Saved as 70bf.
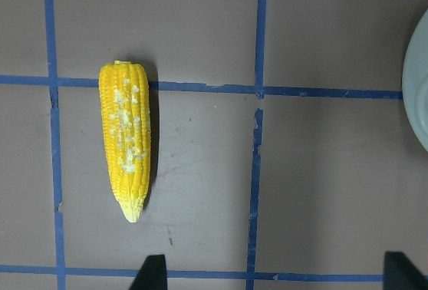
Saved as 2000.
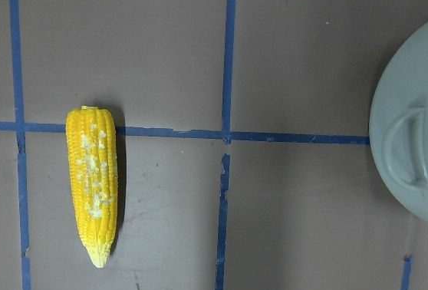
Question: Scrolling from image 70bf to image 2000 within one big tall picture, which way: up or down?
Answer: up

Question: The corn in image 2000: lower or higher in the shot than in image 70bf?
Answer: lower

